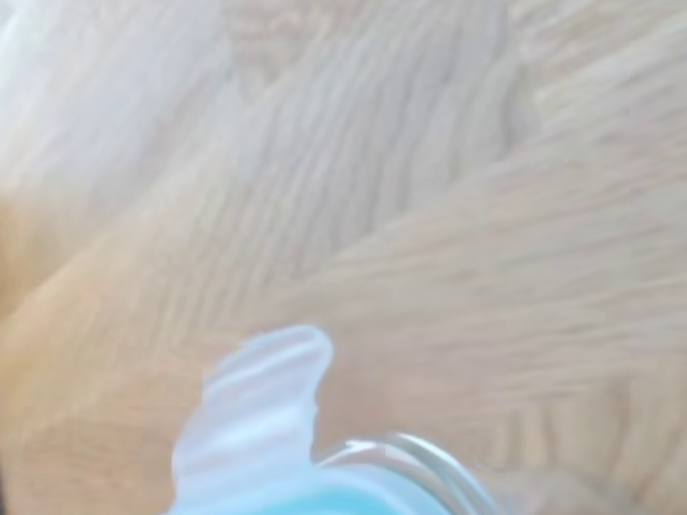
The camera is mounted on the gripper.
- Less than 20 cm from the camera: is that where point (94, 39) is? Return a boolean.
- False
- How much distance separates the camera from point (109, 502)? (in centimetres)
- 39.1 cm.
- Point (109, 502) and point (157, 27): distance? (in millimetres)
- 159 mm.
